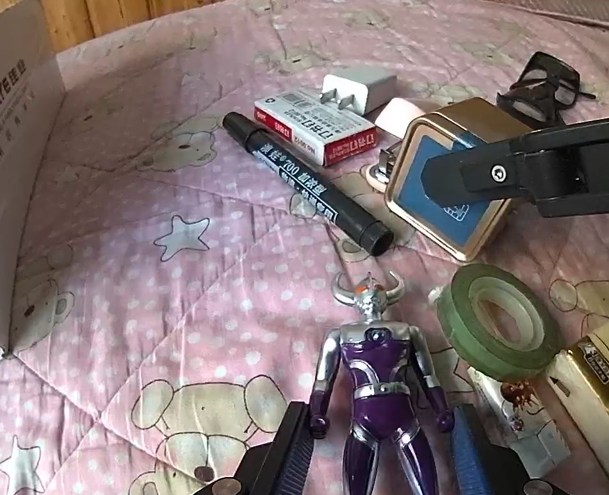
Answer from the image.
**How far is point <198, 68> from where the picture was taken (centimetres)? Format: JSON**
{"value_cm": 32.1}

**what is the distance from camera to point <120, 200> minus the distance to point <92, 351>
(in centimetres) Format: JSON**
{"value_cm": 6.2}

**Estimate how far from the lens point <529, 36> is. (in centimetres) Format: JSON**
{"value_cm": 37.5}

**Tell me the distance between the camera and point <43, 399>. (in centimetres) Format: JSON**
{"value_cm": 13.8}

**Give the depth of point <311, 259> relative to the camera. (in centimetres) Format: JSON**
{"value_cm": 17.2}

**From point <43, 399>, how far is point <311, 259> (centimetres)? Format: JSON**
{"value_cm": 13.8}

**Taking depth into account, what's the distance between point <529, 36> and point <120, 200> (centimetres)? Format: JSON**
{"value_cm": 46.2}

